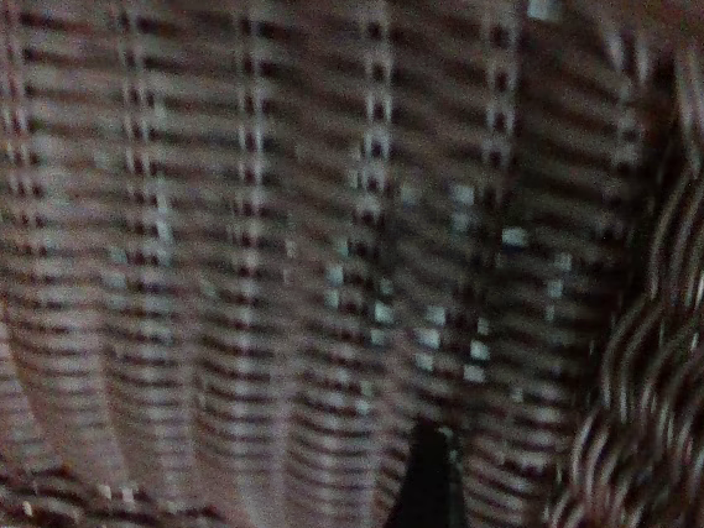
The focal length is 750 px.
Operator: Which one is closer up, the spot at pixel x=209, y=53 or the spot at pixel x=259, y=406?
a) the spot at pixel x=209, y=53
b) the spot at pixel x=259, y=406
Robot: a
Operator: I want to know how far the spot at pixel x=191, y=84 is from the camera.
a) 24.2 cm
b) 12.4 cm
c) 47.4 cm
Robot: b
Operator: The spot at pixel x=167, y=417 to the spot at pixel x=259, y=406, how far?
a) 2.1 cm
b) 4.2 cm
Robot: a
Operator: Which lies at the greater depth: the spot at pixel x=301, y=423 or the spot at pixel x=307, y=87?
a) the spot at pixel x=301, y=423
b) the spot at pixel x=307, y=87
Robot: a
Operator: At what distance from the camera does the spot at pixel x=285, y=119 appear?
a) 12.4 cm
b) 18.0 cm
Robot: a
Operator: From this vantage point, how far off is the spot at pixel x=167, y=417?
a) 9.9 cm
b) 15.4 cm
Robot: b
